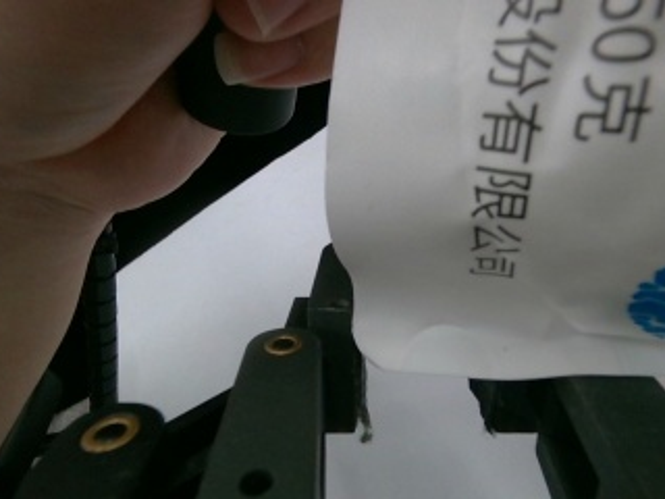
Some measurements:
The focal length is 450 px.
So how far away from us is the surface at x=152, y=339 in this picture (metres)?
0.317 metres

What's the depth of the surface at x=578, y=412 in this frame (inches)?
2.3 inches

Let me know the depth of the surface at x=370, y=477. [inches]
6.9 inches

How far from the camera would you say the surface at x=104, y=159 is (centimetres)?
9.2 centimetres

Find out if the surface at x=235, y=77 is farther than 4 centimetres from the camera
yes

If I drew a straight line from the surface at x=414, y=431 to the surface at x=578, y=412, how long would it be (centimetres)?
13.0 centimetres

